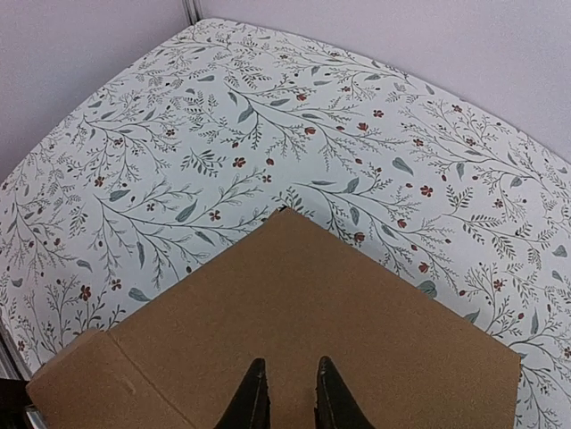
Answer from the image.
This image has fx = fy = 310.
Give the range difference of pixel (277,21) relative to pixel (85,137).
Just about 5 inches.
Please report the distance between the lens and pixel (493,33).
Roughly 13 inches.
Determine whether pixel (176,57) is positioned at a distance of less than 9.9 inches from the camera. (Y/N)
N
